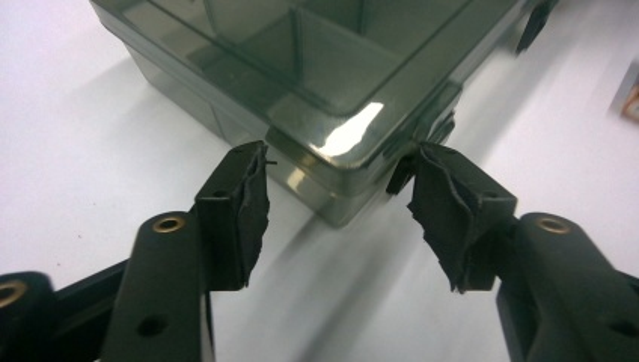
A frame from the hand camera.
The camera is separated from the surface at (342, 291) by 11.4 centimeters.
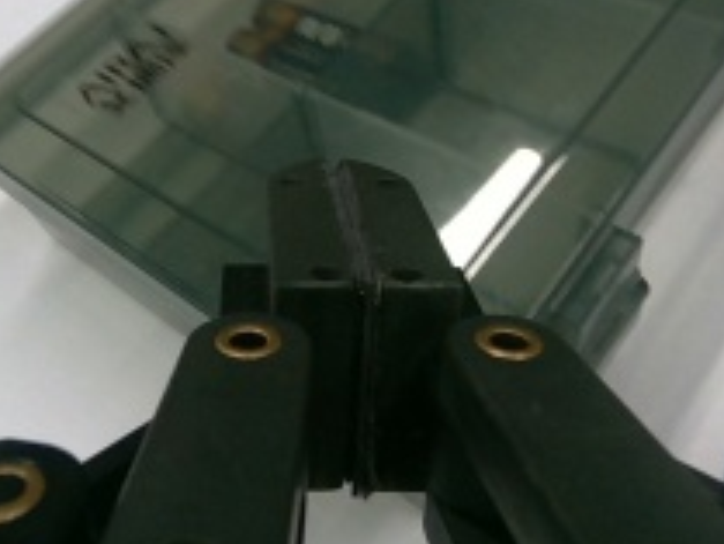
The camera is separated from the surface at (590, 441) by 6.6 centimeters.
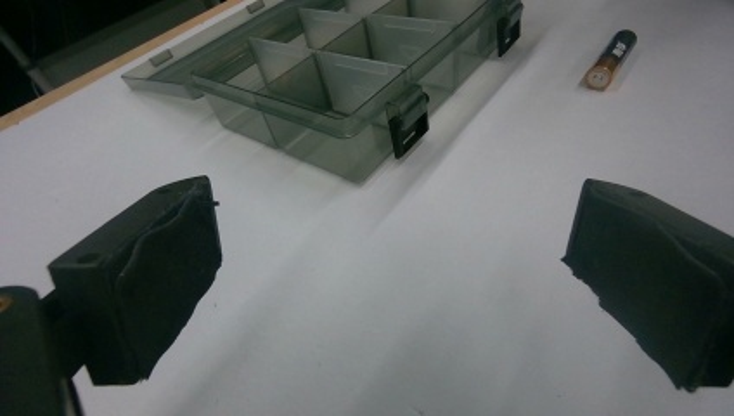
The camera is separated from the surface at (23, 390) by 4.5 centimeters.
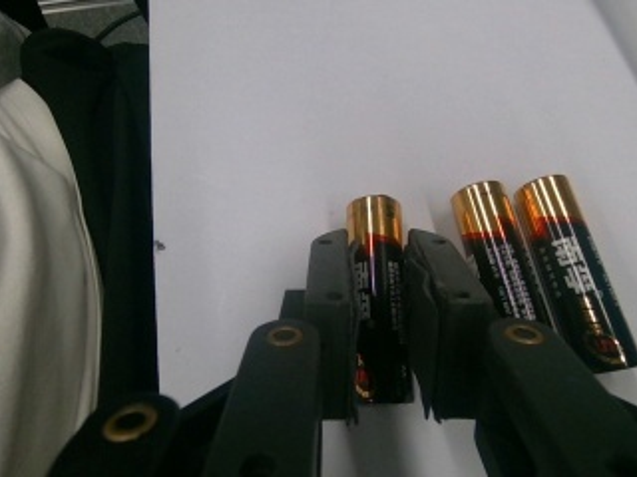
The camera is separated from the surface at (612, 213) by 11.7 centimeters.
